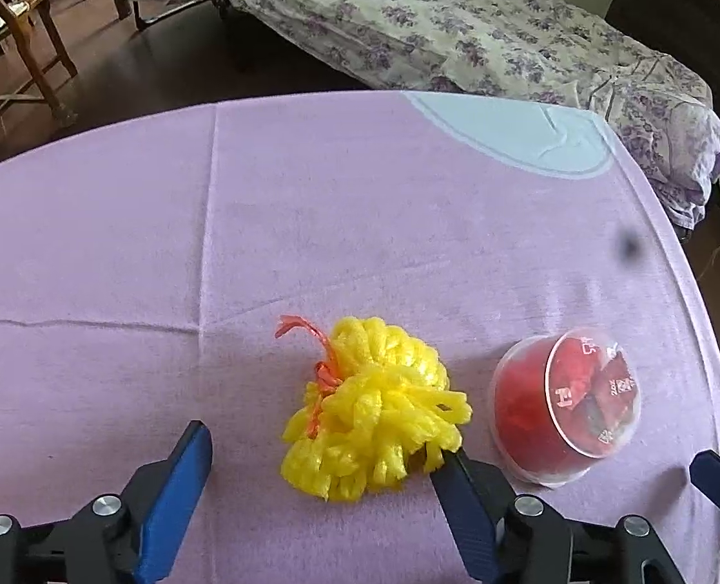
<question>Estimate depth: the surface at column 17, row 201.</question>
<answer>0.158 meters</answer>
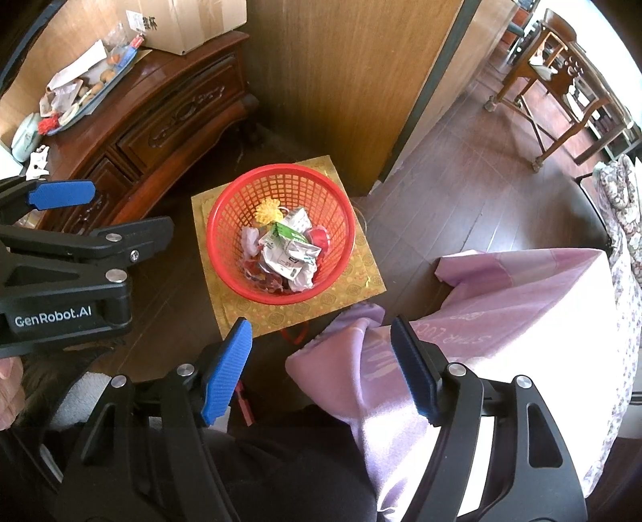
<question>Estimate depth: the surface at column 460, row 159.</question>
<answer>0.835 meters</answer>
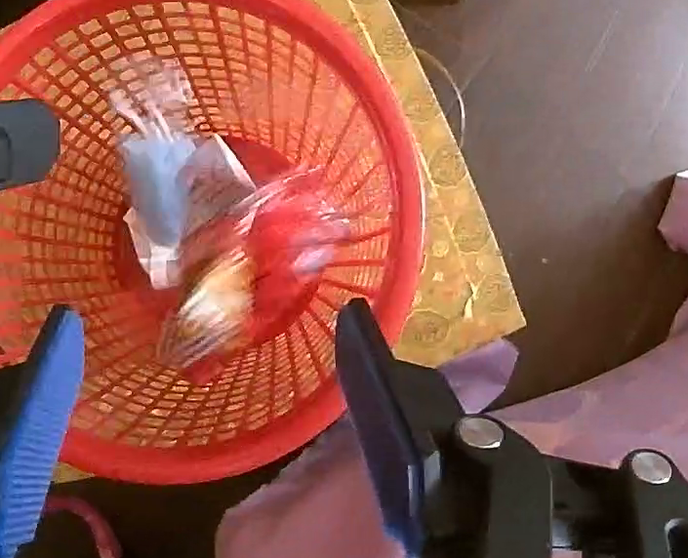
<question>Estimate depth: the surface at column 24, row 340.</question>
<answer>0.262 meters</answer>
